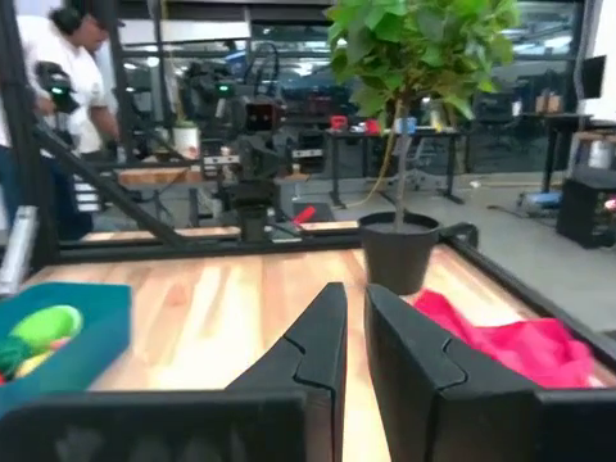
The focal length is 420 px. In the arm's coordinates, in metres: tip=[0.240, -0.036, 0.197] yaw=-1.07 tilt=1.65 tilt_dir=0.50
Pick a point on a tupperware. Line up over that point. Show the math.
Tupperware: pixel (32, 340)
Spot straight below the gripper: below the image
Error right in the image: about -0.306 m
Error up in the image: about 0.275 m
Image right, in the arm's axes = (cos(yaw), sin(yaw)) = (cos(-1.07), sin(-1.07)) = (0.480, -0.877)
Image up, in the arm's axes = (-sin(yaw), cos(yaw)) = (0.877, 0.480)
Move = error right * image right + error up * image up = -0.306 * (0.480, -0.877) + 0.275 * (0.877, 0.480) = (0.094, 0.400) m
Target = tip + move = (0.240, -0.036) + (0.094, 0.400) = (0.334, 0.364) m
Length of the move = sqrt(0.094^2 + 0.400^2) = 0.411 m
Lined up to begin with (within 0.02 m)? 0.411 >= 0.02, so no
